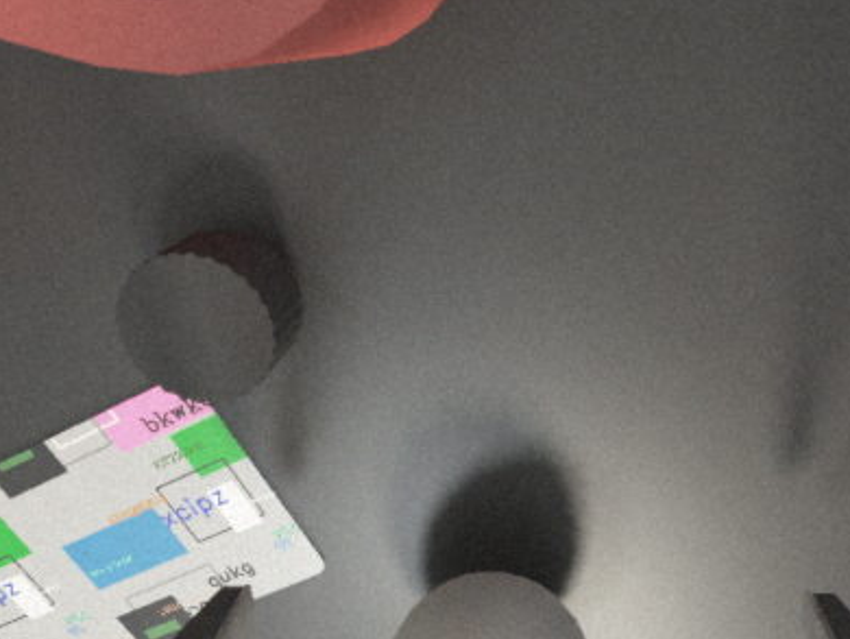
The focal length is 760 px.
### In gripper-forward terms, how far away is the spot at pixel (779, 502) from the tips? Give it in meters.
0.020 m along the approach axis.

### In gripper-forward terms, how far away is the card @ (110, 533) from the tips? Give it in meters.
0.023 m along the approach axis.

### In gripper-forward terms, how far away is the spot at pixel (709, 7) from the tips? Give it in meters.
0.018 m along the approach axis.

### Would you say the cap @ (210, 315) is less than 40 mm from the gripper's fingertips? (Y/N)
N

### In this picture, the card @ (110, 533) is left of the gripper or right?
Left, that's it.

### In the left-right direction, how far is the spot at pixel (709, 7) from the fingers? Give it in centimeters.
Around 2.9 cm right.

